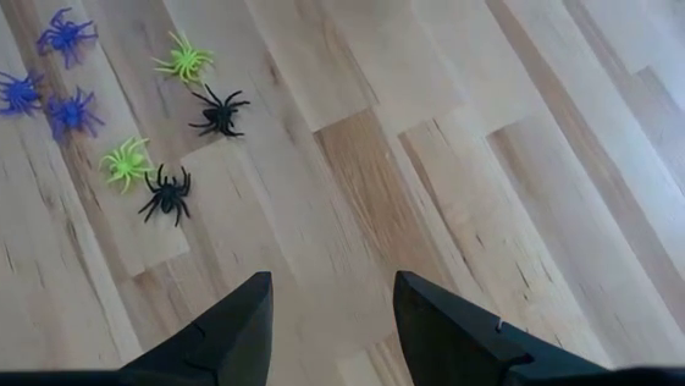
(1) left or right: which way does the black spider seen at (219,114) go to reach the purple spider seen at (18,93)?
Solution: left
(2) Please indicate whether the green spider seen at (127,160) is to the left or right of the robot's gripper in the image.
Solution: left
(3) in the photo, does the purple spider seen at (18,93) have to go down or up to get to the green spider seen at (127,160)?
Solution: down
